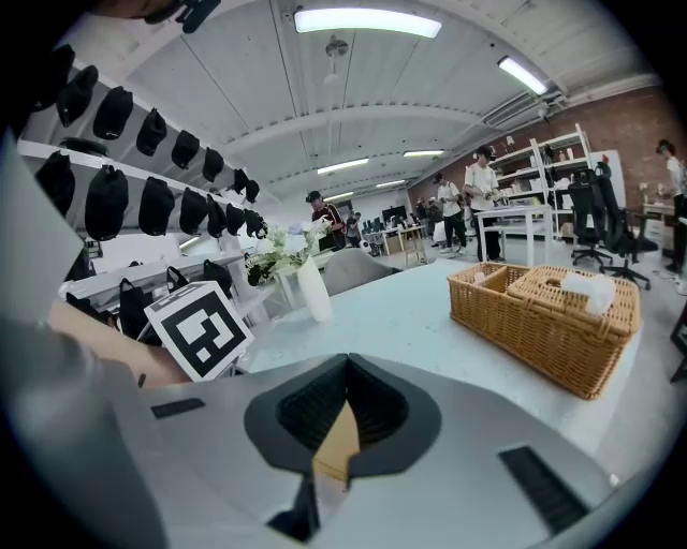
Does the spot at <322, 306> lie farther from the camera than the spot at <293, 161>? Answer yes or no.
No
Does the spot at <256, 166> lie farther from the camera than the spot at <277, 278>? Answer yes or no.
Yes
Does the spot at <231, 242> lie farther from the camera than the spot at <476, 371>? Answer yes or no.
Yes
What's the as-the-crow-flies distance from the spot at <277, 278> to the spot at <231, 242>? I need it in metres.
0.74 metres
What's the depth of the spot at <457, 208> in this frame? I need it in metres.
2.49 metres
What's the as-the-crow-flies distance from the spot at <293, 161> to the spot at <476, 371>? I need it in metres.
4.02 metres
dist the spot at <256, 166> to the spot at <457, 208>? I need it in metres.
3.95 metres
